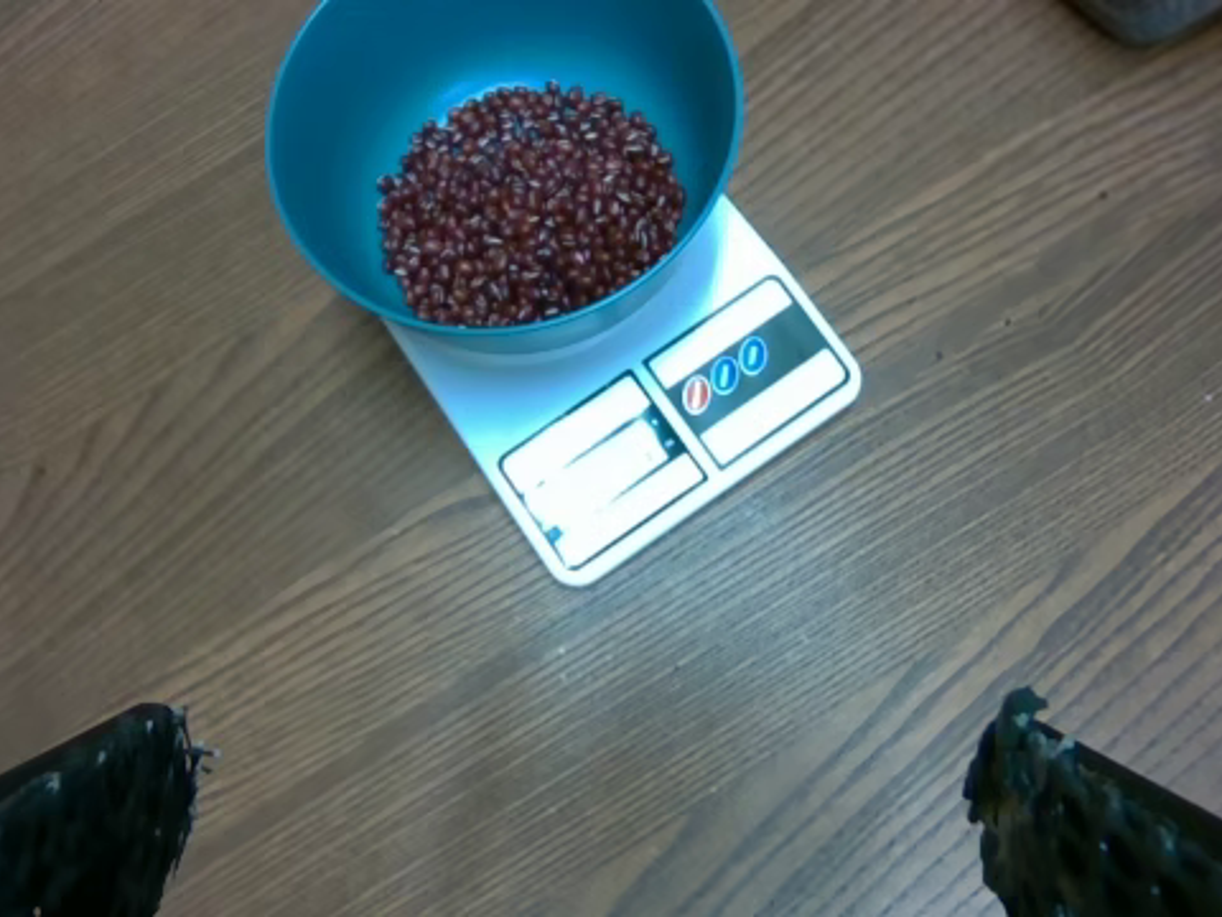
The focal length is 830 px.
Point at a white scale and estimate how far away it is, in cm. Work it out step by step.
Pixel: (622, 424)
Edge pixels: (478, 462), (779, 261)
Apparent size = √((779 − 478)² + (462 − 261)²) = 362 px
Physical size ≈ 15.3 cm
Depth = focal length × physical size ÷ apparent size = 830 × 15.3 ÷ 362 = 35.1 cm
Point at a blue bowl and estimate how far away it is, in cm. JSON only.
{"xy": [390, 59], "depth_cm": 33.3}
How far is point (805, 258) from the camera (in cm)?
37.3
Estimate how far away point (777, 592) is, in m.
0.34
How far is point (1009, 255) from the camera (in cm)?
36.4
